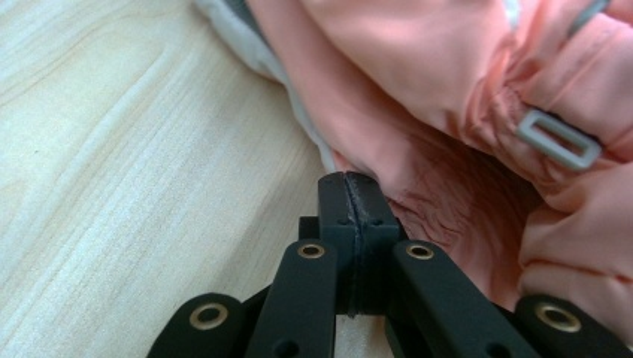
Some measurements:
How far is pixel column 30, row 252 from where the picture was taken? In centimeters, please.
About 10.2 centimeters.
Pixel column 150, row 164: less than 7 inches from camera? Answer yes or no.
Yes.
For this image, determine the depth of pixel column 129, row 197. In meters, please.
About 0.114 meters.
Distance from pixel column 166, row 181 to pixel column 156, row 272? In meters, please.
About 0.032 meters.
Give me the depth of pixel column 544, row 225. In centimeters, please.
About 7.3 centimeters.
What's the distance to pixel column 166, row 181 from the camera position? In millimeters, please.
About 118 millimeters.
